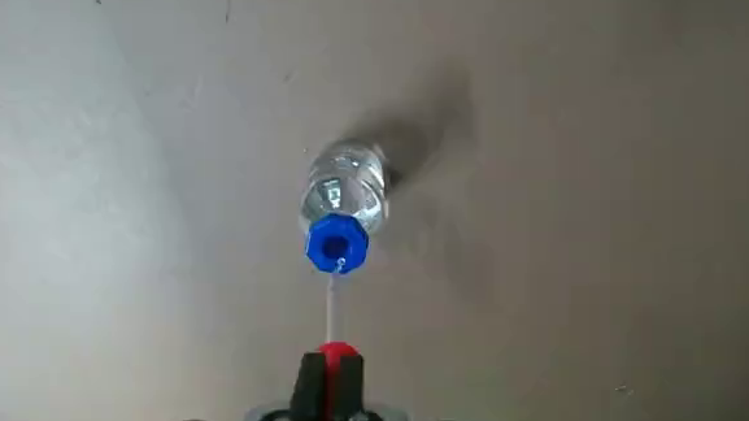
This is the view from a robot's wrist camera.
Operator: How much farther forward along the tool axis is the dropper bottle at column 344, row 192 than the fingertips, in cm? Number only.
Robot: 16.3
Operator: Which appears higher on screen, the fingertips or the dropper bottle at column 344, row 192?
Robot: The dropper bottle at column 344, row 192
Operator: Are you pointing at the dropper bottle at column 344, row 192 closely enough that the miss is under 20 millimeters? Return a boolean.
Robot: False
